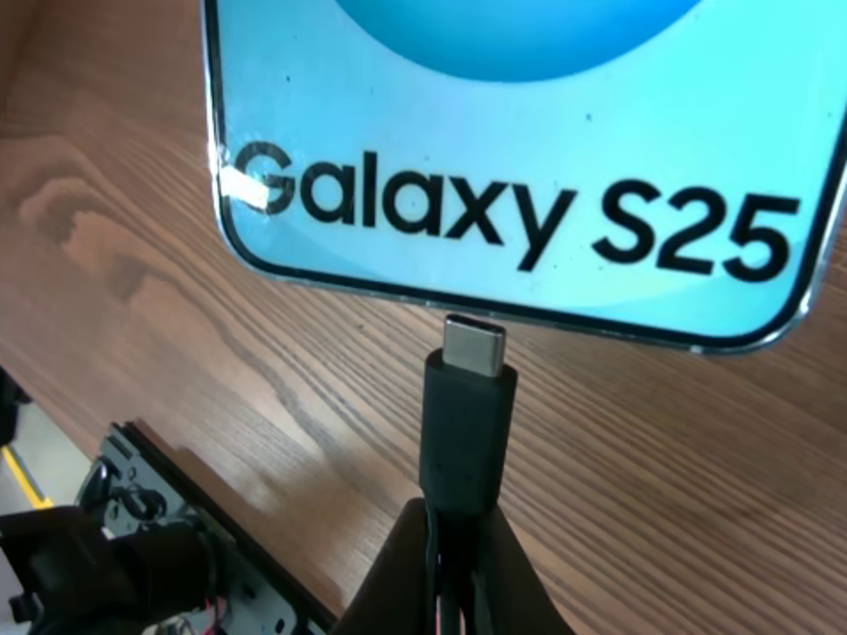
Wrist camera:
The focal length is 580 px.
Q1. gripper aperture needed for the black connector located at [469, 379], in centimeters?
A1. about 1.3 centimetres

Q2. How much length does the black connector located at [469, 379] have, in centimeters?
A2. about 3.0 centimetres

